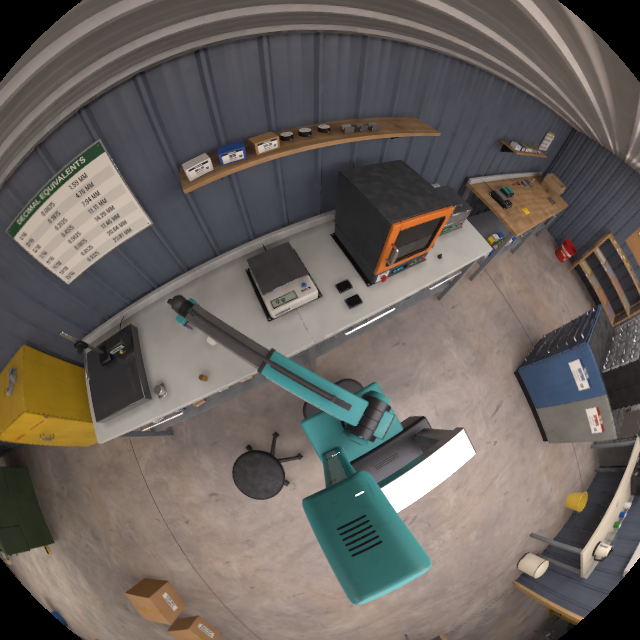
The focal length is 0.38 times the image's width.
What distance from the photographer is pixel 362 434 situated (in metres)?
0.683

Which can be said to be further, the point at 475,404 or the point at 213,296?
the point at 475,404

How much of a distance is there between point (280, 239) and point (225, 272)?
1.257 ft

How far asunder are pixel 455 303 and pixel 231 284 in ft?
7.077

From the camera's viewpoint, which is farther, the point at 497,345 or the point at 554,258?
the point at 554,258

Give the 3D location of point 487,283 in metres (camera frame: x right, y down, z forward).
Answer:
(2.000, -0.436, 2.363)

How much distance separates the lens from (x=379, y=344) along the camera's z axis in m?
2.082

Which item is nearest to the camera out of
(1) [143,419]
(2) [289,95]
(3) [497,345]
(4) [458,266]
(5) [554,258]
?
(2) [289,95]

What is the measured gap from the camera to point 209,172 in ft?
2.319

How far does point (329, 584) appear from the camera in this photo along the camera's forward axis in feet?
3.952

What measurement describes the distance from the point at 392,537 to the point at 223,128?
1.244 meters

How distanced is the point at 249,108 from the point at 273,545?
113.21 inches

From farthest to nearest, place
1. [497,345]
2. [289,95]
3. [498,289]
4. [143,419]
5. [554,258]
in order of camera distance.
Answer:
[554,258], [498,289], [497,345], [143,419], [289,95]

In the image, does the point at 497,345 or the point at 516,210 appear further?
the point at 497,345

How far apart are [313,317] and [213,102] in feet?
3.553

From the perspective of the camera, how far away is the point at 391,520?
8.01 inches

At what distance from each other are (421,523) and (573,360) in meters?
1.925

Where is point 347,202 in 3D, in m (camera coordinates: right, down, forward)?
(0.134, -0.571, 1.068)

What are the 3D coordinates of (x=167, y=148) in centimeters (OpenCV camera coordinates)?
(-60.2, -67.8, 64.1)

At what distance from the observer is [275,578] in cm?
122.2

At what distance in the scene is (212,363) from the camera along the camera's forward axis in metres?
1.099

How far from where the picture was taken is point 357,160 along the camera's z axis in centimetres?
119.9

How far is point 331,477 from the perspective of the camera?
485 millimetres
